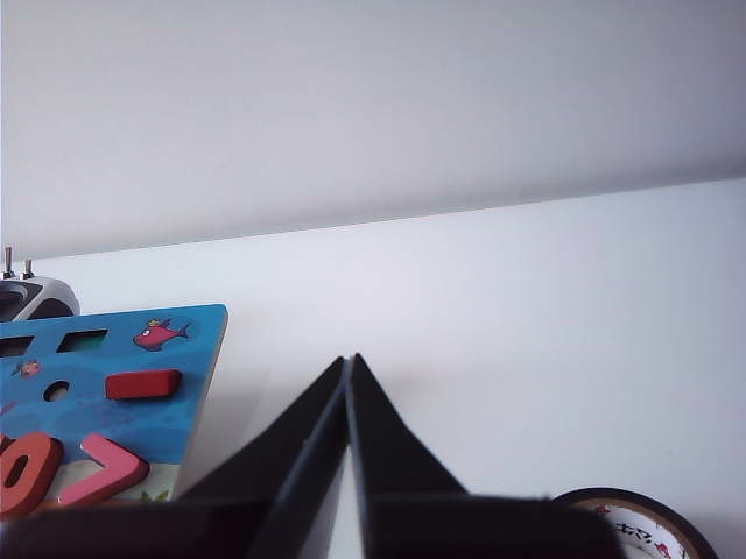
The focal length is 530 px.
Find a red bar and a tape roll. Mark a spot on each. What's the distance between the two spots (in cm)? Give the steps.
Red bar: at (156, 383), depth: about 24.5 cm
Tape roll: at (651, 529), depth: about 18.2 cm
Gap across the image: about 19.9 cm
Depth gap = 24.5 - 18.2 = 6.3 cm
Straight-line distance = sqrt(gap across the image^2 + depth gap^2) = sqrt(19.9^2 + 6.3^2) = 20.9 cm
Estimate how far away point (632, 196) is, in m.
0.50
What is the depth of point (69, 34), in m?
0.48
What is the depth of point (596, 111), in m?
0.49
